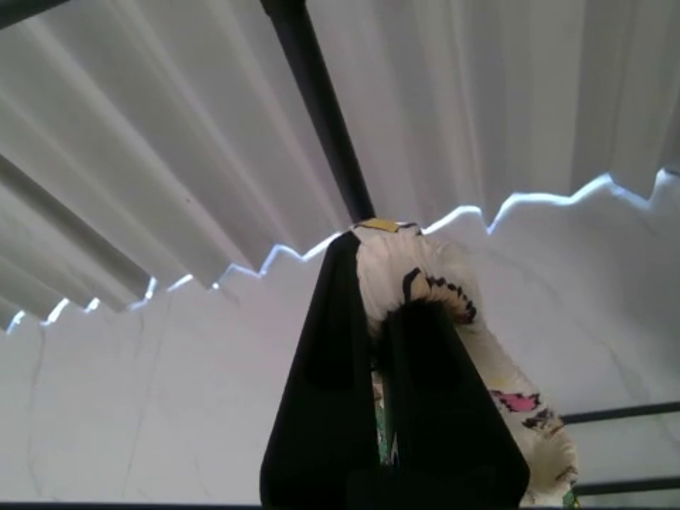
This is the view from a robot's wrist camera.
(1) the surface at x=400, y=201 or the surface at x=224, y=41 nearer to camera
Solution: surface at x=224, y=41
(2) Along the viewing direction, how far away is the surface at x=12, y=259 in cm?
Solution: 141
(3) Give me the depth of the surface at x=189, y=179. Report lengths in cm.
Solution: 115
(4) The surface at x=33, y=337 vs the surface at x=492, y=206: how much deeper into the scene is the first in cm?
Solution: 35
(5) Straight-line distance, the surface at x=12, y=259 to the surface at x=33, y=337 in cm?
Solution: 35
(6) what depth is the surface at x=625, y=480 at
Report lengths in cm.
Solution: 94
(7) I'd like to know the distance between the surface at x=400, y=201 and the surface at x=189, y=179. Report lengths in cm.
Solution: 56
